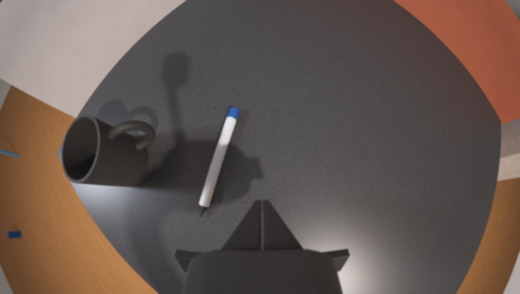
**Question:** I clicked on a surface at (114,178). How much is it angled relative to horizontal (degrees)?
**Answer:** 90

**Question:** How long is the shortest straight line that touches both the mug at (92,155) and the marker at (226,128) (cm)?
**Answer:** 7.2

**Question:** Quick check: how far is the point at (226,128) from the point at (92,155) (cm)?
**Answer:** 17.8

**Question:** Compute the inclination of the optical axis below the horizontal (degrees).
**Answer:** 78

